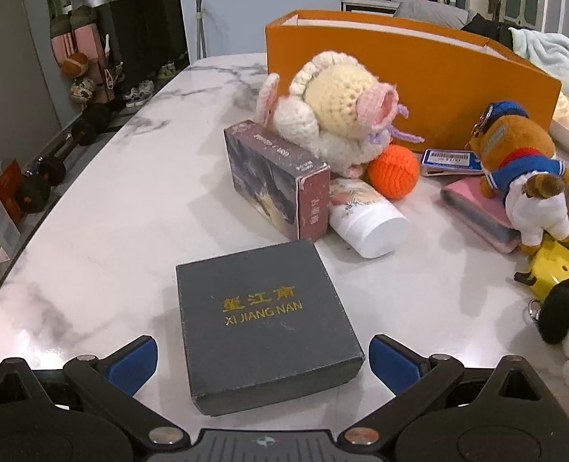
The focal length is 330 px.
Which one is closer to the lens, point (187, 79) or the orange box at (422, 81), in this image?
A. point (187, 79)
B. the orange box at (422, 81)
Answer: B
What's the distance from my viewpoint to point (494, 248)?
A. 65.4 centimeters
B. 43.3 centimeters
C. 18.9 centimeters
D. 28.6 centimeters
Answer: C
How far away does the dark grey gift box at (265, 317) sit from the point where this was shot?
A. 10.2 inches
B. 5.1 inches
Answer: B
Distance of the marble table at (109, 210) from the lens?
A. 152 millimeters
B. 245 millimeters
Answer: B
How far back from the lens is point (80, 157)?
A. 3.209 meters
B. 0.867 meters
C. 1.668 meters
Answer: C
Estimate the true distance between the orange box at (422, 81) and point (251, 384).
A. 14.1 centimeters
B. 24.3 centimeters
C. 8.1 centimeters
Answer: B
